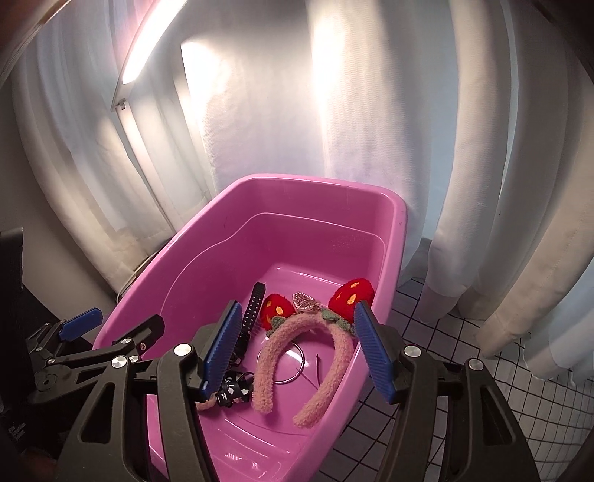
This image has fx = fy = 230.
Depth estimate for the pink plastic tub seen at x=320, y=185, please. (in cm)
About 29.2 cm from the camera.
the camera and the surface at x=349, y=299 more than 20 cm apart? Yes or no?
yes
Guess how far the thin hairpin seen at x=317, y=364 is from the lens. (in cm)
Somewhere near 30.2 cm.
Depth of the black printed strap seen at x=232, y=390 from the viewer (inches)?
Roughly 10.2 in from the viewpoint.
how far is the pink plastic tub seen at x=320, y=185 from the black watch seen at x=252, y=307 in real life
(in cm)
It's about 20.7 cm.
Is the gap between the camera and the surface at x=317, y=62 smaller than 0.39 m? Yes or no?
yes
